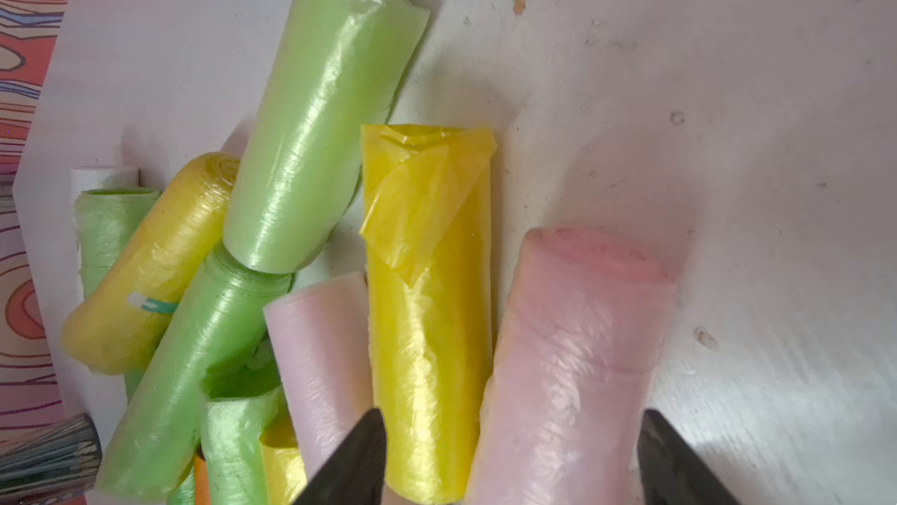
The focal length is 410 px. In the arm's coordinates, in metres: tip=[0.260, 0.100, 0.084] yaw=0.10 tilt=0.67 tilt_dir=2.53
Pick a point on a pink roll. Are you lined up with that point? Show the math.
Pink roll: pixel (571, 389)
Where the gripper would land, going straight down: (569, 374)
Offset right in the image ~ 0.000 m
Offset up in the image ~ -0.005 m
Image right, in the arm's axes = (cos(yaw), sin(yaw)) = (cos(0.10), sin(0.10)) = (0.995, 0.100)
Image up, in the arm's axes = (-sin(yaw), cos(yaw)) = (-0.100, 0.995)
Move = offset right * image right + offset up * image up = 0.000 * (0.995, 0.100) + (-0.005) * (-0.100, 0.995) = (0.001, -0.005) m
Target = tip + move = (0.260, 0.100) + (0.001, -0.005) = (0.261, 0.095) m
Length of the move = sqrt(0.001**2 + (-0.005)**2) = 0.005 m
Lined up (within 0.02 m)? 0.005 < 0.02, so yes
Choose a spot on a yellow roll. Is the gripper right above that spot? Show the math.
Yellow roll: pixel (430, 315)
Where the gripper would land, going straight down: (569, 374)
Offset right in the image ~ -0.059 m
Offset up in the image ~ 0.006 m
Image right, in the arm's axes = (cos(yaw), sin(yaw)) = (cos(0.10), sin(0.10)) = (0.995, 0.100)
Image up, in the arm's axes = (-sin(yaw), cos(yaw)) = (-0.100, 0.995)
Move = offset right * image right + offset up * image up = -0.059 * (0.995, 0.100) + 0.006 * (-0.100, 0.995) = (-0.059, 0.000) m
Target = tip + move = (0.260, 0.100) + (-0.059, 0.000) = (0.201, 0.100) m
Length of the move = sqrt((-0.059)**2 + 0.000**2) = 0.059 m
Lined up (within 0.02 m)? 0.059 >= 0.02, so no
